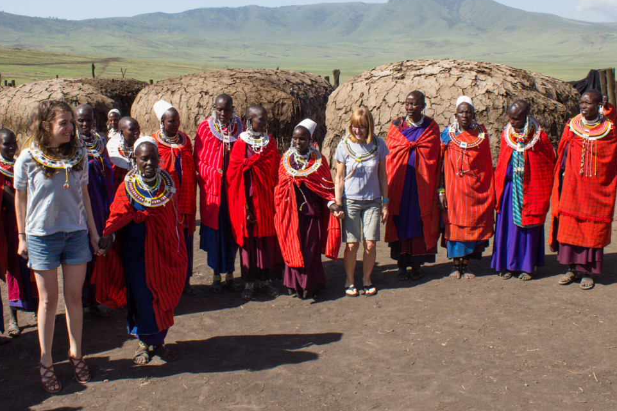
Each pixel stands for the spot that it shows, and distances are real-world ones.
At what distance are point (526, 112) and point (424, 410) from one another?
132 inches

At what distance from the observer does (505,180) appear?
603 centimetres

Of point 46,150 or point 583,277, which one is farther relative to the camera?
point 583,277

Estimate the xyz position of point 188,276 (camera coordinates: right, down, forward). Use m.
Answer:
(-1.19, 0.70, 5.84)

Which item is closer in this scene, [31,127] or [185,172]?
[31,127]

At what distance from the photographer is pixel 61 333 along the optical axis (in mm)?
4906

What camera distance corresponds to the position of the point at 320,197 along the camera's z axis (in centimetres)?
563

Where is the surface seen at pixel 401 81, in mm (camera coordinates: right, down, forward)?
(1427, -1894, 9069)

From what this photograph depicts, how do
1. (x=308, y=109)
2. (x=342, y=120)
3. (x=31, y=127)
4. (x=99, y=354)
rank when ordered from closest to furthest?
(x=31, y=127) < (x=99, y=354) < (x=342, y=120) < (x=308, y=109)

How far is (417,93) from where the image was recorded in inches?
230

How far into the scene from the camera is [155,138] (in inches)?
224

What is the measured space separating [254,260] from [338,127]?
13.9 feet

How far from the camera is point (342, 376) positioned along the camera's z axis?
4.17 m

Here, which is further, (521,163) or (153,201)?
(521,163)

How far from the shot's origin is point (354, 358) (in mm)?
4450

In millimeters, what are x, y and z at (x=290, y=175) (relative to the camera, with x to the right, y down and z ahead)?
(-171, -281, 5512)

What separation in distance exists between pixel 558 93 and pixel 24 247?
8.71m

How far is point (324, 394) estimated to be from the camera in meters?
3.94

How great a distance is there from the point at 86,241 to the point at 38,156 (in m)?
0.64

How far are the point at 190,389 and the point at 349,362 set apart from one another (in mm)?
1168

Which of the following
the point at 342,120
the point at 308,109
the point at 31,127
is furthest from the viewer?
the point at 308,109

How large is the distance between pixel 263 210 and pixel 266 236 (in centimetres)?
26

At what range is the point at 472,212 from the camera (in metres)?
6.00
